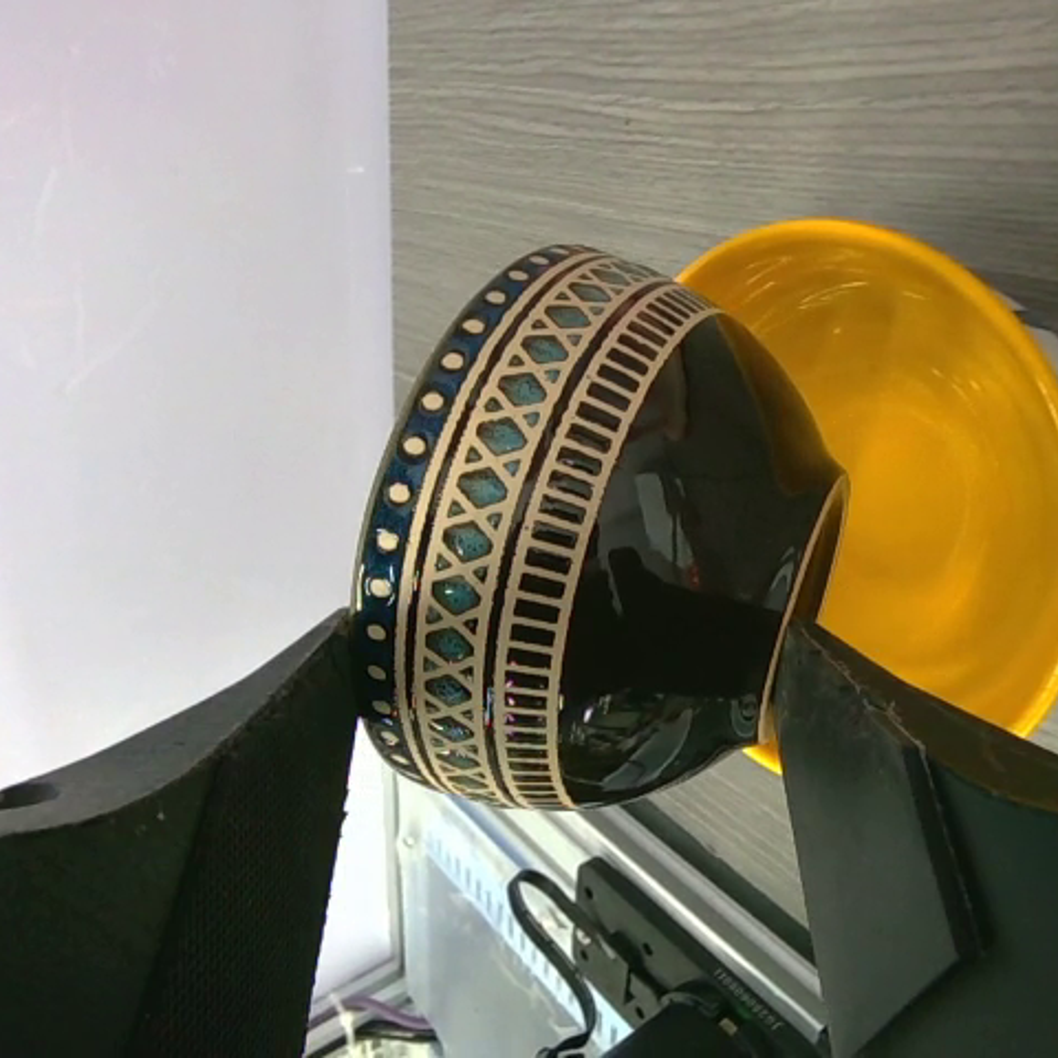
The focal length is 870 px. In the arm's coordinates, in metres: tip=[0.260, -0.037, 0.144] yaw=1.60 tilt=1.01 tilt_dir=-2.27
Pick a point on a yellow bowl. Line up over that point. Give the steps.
Yellow bowl: pixel (962, 585)
Spot straight below the gripper: (575, 639)
Gap right in the picture ~ 0.019 m
Gap up in the picture ~ -0.008 m (as if seen from straight overhead; perspective puts the point's pixel above the landing spot)
Picture right, in the arm's axes = (cos(yaw), sin(yaw)) = (cos(1.60), sin(1.60)) = (-0.029, 1.000)
Picture up, in the arm's axes = (-sin(yaw), cos(yaw)) = (-1.000, -0.029)
Move = gap right * picture right + gap up * picture up = 0.019 * (-0.029, 1.000) + (-0.008) * (-1.000, -0.029) = (0.007, 0.019) m
New position = tip + move = (0.260, -0.037) + (0.007, 0.019) = (0.267, -0.018) m
Length of the move = sqrt(0.007**2 + 0.019**2) = 0.02025 m
Already lined up (within 0.02 m)? 0.02025 >= 0.02, so no
